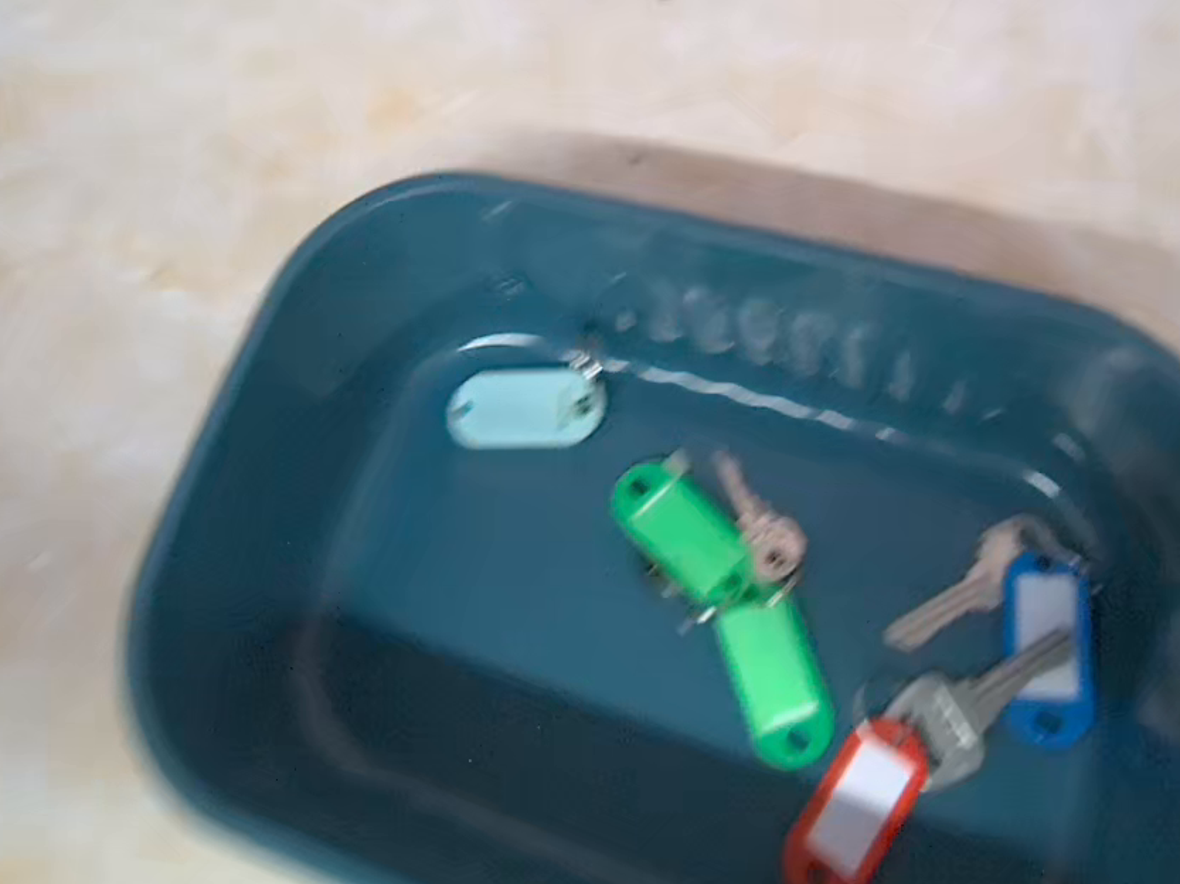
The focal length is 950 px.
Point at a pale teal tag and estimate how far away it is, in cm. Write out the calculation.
Location: (523, 408)
Endpoints: (446, 408), (605, 408)
Span in the image = 605 - 446 = 159 px
Physical span ≈ 5.2 cm
Depth = focal length · physical span / span in the image = 950 · 5.2 / 159 = 31.1 cm
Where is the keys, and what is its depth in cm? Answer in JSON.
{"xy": [939, 720], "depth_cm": 25.3}
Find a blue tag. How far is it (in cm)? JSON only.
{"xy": [1053, 704], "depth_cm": 25.1}
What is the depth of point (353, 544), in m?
0.297
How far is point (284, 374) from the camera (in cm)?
26.1
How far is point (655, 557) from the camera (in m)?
0.276
